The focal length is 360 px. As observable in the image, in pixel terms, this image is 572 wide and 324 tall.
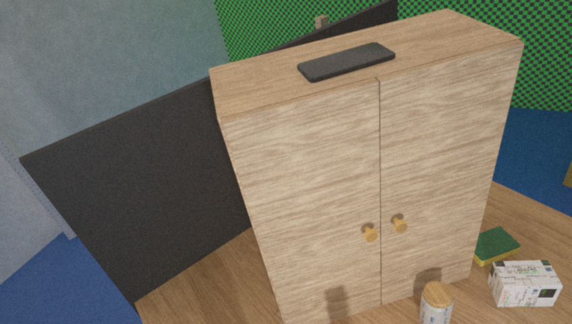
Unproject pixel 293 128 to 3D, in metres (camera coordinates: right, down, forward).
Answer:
(0.010, -0.049, 0.538)

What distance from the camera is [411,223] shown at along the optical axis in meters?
0.731

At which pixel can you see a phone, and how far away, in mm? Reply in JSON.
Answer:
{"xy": [345, 62], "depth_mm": 574}

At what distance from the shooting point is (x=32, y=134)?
7.734ft

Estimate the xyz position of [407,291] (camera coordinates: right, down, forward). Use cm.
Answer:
(29.2, 31.1, 87.8)

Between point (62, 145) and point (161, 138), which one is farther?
point (161, 138)

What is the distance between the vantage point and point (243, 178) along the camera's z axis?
22.40 inches

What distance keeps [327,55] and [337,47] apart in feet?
0.178

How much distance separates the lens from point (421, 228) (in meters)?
0.750

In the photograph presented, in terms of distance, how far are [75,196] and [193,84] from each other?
1.177 feet

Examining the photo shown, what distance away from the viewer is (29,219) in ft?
7.963

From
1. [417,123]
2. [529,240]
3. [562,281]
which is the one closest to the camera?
[417,123]

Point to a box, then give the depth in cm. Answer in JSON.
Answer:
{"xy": [524, 283], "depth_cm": 79.2}

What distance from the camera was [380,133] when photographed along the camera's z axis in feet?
1.915

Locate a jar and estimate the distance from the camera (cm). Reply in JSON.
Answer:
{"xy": [436, 304], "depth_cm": 75.7}

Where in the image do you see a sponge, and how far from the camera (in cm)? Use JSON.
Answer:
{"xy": [494, 246], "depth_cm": 93.6}

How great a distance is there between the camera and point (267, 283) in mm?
994

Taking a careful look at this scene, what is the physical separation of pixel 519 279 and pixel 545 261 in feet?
0.279

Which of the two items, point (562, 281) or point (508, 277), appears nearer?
point (508, 277)

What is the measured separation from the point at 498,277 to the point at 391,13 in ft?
2.639

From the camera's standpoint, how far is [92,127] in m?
0.765
